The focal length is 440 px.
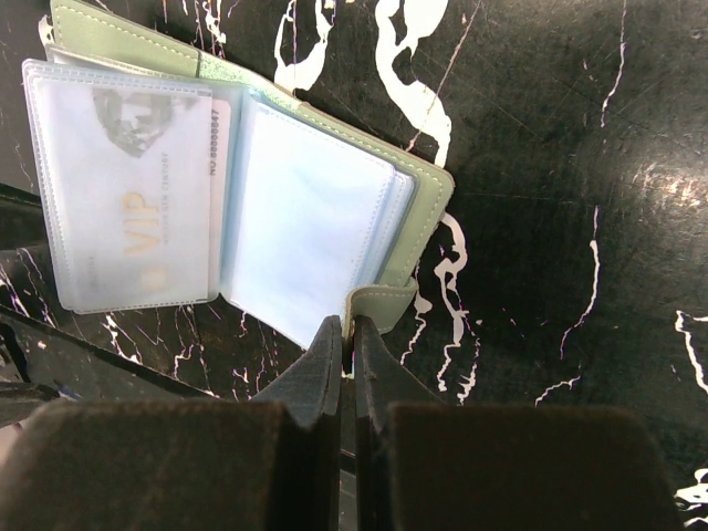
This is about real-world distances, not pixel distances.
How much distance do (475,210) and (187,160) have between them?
0.10 metres

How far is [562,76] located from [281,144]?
89 millimetres

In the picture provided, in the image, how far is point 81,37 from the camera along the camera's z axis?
0.16 meters

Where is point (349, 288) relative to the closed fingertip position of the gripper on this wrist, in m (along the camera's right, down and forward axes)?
(-0.001, -0.013, 0.016)

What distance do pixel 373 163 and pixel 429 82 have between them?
0.03 meters

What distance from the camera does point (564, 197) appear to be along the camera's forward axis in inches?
4.94

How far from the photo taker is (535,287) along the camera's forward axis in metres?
0.14

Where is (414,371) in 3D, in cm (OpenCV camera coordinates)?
(2.5, 4.2, 18.1)

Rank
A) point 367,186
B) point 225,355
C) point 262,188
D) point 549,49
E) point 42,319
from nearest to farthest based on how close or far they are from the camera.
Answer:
1. point 549,49
2. point 367,186
3. point 262,188
4. point 225,355
5. point 42,319

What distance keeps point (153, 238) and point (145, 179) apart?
2.4 cm

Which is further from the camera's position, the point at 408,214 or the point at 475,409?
the point at 408,214

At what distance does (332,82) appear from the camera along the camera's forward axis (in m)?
0.14

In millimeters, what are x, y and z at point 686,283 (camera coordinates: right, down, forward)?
(93, 4, 121)

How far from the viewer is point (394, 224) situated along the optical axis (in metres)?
0.15

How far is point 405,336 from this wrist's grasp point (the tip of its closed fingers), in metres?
0.04

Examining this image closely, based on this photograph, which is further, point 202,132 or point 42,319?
point 42,319

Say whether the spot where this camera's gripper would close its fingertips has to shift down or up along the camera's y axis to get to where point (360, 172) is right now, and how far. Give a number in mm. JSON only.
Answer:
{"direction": "up", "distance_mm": 52}

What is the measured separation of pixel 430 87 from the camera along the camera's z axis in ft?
0.42

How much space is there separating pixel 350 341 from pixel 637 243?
86 mm

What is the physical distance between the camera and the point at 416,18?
0.402ft

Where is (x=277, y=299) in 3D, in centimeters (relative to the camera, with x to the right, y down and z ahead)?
(-3.3, 1.3, 18.7)

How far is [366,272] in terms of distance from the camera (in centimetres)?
15.9

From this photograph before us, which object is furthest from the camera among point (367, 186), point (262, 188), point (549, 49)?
point (262, 188)

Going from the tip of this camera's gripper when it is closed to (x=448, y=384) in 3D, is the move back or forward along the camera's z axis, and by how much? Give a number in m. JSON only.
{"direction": "forward", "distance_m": 0.027}

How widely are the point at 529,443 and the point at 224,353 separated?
227 millimetres

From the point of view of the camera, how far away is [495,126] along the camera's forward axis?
0.412ft

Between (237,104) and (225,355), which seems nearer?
(237,104)
